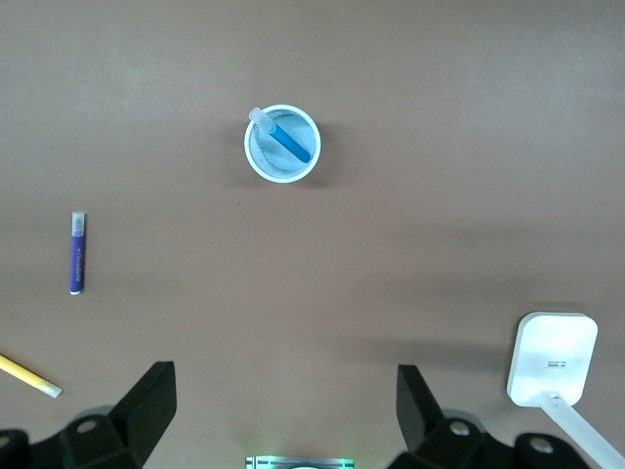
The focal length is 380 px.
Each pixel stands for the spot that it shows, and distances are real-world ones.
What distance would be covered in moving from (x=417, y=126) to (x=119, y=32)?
42.3 centimetres

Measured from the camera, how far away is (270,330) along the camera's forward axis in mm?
611

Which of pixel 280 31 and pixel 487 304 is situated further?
pixel 487 304

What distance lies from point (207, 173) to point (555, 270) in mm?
550

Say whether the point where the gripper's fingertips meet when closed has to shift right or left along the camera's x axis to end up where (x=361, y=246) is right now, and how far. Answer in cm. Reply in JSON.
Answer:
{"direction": "right", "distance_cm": 8.2}

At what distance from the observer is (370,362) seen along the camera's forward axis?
0.625m

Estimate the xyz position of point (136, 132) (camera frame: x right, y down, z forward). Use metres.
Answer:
(-0.254, -0.147, 0.534)

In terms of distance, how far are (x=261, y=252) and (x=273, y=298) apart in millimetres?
78

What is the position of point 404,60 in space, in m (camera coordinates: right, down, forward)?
(0.121, -0.238, 0.508)

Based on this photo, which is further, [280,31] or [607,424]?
[607,424]

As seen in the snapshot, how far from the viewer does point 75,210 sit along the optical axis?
56.2 cm

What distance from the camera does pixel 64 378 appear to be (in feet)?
2.087

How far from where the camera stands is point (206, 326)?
0.610 m

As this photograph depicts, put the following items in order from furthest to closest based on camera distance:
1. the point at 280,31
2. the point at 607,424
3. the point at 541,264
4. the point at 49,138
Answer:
the point at 607,424 → the point at 541,264 → the point at 49,138 → the point at 280,31

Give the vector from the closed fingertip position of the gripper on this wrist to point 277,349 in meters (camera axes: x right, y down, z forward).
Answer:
(-0.050, 0.126, 0.455)

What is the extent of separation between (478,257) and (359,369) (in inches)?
10.37

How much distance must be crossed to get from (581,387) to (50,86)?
0.931 m

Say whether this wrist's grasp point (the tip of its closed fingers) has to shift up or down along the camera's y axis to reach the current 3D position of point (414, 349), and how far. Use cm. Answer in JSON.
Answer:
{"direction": "down", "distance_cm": 12.6}

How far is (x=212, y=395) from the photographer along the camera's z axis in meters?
0.643

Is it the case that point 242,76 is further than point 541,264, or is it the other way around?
point 541,264

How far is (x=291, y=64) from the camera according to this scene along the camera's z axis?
0.510m

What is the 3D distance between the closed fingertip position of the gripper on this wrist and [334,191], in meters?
0.411

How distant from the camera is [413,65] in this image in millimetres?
510

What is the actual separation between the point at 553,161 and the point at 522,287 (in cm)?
19.6

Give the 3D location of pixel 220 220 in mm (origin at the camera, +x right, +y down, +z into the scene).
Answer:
(-141, -23, 565)

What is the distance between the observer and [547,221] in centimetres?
56.3

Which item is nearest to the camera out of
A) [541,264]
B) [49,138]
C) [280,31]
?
[280,31]
